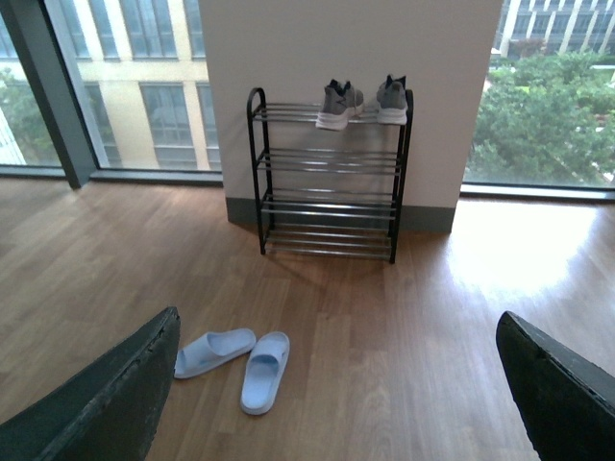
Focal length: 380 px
I'm trying to tell which is farther from the camera, the surface at 407,111 or the surface at 182,425.
the surface at 407,111
What is the distance between the camera and the surface at 210,290? I need it in cm.
120.1 centimetres
For this image, determine the depth of the surface at 229,422. I need it in cm.
84.5 centimetres
